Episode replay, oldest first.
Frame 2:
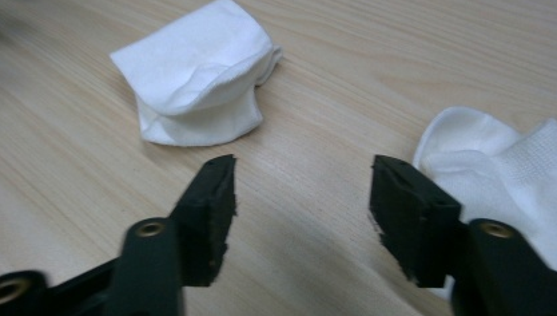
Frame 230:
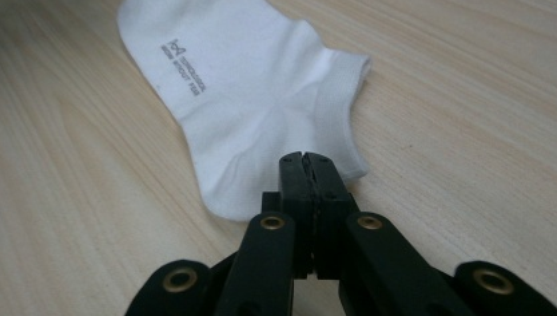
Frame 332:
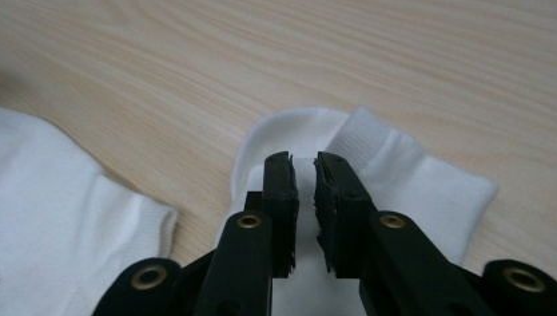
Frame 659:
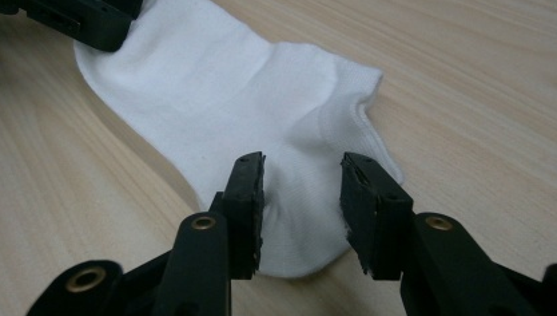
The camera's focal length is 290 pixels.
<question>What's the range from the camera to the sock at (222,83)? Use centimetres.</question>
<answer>13.5</answer>
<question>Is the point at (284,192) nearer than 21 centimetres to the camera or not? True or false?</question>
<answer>True</answer>
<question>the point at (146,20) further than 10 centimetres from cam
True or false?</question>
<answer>True</answer>
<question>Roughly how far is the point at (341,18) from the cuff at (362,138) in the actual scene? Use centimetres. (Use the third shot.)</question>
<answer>11.3</answer>
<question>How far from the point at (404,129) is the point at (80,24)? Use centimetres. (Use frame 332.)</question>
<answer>22.7</answer>
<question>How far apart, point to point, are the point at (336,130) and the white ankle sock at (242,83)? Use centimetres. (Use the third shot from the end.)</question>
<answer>5.4</answer>
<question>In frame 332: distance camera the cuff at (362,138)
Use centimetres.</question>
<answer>10.7</answer>
